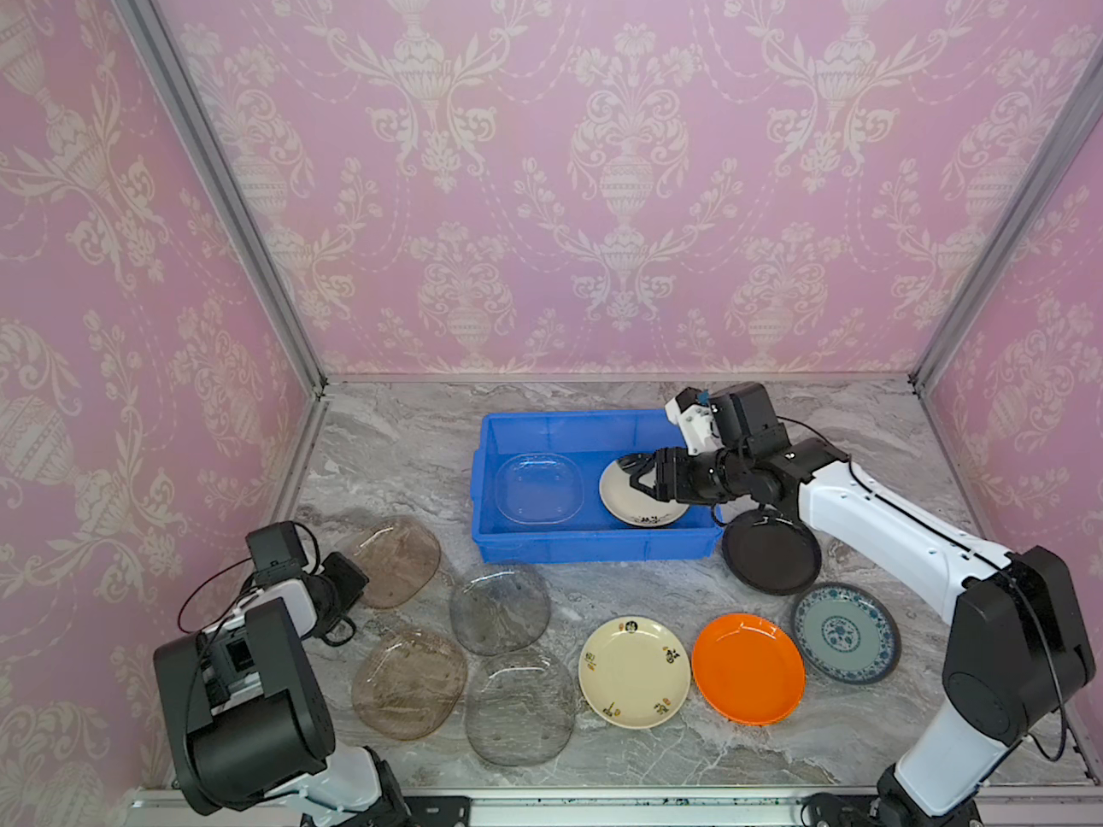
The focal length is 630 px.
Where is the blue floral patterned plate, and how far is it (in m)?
(845, 632), 0.907 m
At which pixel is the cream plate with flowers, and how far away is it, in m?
(634, 672), 0.866 m
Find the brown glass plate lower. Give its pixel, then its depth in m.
(407, 684), 0.870 m
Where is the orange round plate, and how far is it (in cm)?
(748, 671), 86.2 cm
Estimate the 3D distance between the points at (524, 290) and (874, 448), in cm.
68.2
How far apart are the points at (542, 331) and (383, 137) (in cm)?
41.9
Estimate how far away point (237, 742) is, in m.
0.446
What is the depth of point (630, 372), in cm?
127.0
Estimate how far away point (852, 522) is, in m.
0.579
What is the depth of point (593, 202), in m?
0.988
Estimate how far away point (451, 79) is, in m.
0.854
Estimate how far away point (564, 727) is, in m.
0.828
